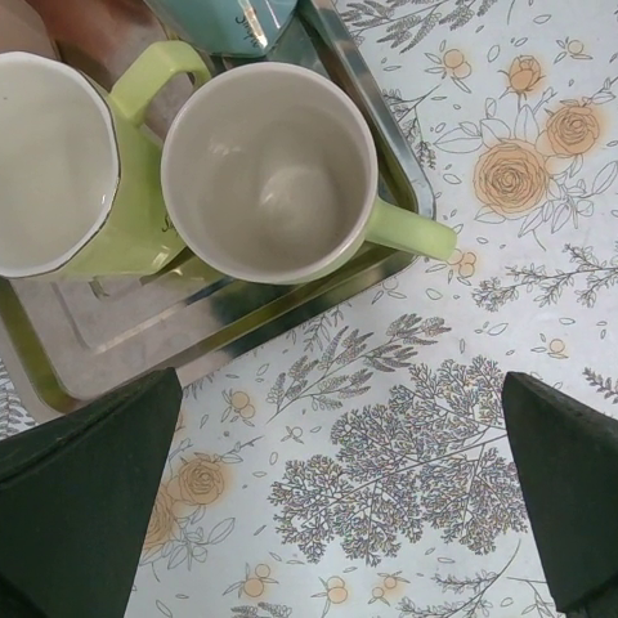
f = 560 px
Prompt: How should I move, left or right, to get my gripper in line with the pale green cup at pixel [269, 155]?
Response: Left.

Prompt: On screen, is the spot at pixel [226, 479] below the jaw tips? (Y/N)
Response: Y.

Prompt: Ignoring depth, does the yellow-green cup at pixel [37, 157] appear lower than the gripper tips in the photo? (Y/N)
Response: N.

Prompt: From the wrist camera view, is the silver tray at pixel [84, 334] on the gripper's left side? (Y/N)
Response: Y.

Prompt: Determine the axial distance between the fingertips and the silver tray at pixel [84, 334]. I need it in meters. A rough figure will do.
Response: About 0.12 m.

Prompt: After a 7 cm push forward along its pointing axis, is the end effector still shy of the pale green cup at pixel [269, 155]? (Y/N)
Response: Y.

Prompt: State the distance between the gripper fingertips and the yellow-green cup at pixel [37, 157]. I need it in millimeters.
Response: About 202 mm.

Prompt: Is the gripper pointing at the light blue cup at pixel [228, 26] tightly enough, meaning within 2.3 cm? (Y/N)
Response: N.

